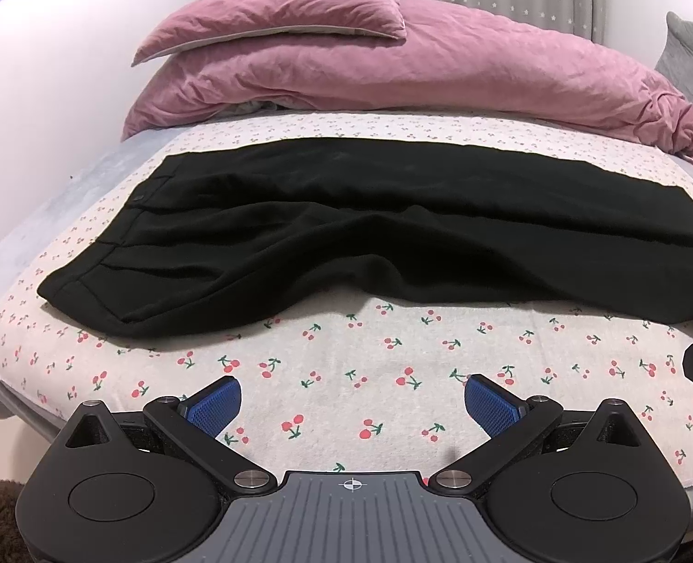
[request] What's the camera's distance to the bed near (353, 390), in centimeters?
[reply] 19.8 centimeters
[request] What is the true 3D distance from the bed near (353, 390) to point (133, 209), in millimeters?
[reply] 374 millimeters
